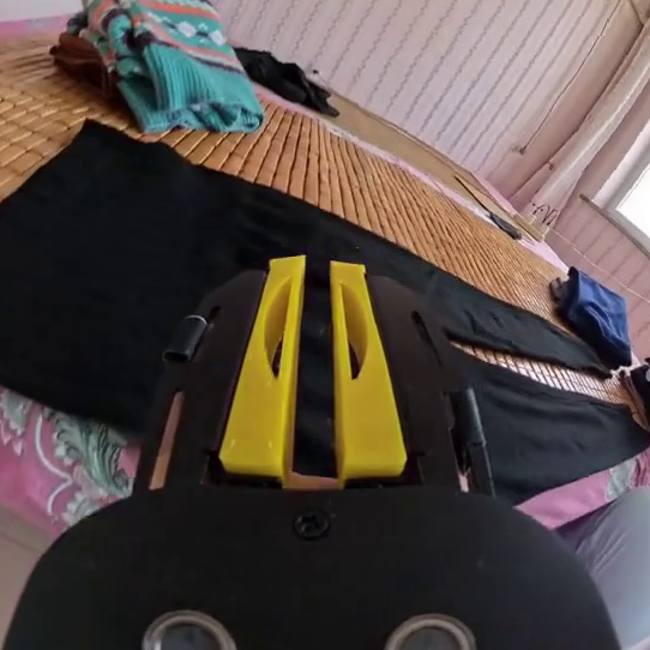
From the lens, the surface at (186, 386) is about 0.078 meters away.
Between the surface at (89, 356) and the surface at (381, 232), the nearer to the camera turns out to be the surface at (89, 356).
The real-world distance between the surface at (186, 386) and the surface at (461, 126) is approximately 2.708 meters.
Of the pair the surface at (323, 192) and the surface at (199, 190), the one farther out is the surface at (323, 192).
In camera coordinates, the surface at (425, 82) has a depth of 1.859 meters.
In this image, the depth of the surface at (461, 126) is roughly 2.096 meters.
The surface at (89, 356) lies at a distance from the surface at (323, 192) of about 0.490 meters.
